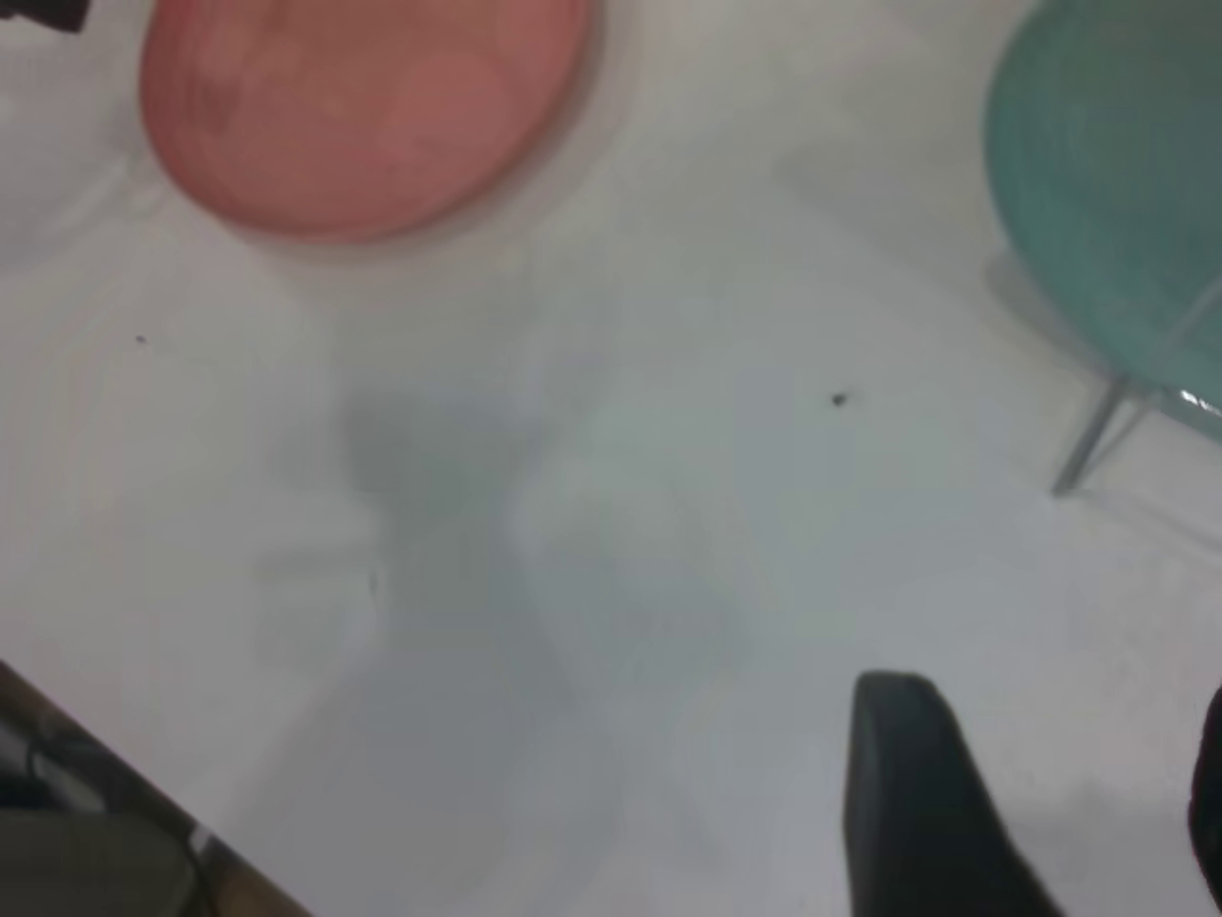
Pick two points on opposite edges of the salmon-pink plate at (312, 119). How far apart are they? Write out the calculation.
Physical span ≈ 17.9 cm
Edge pixels: (146, 120), (550, 120)
Span in pixels = 550 − 146 = 404 px
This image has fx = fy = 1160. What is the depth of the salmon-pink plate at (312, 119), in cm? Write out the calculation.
Depth = focal length × physical span ÷ span in pixels = 1160 × 17.9 ÷ 404 = 51.4 cm
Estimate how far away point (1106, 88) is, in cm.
30.8
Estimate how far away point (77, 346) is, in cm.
50.7
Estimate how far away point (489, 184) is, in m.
0.470
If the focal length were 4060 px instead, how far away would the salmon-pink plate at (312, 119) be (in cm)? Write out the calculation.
Depth = focal length × physical span ÷ span in pixels = 4060 × 17.9 ÷ 404 = 179.9 cm
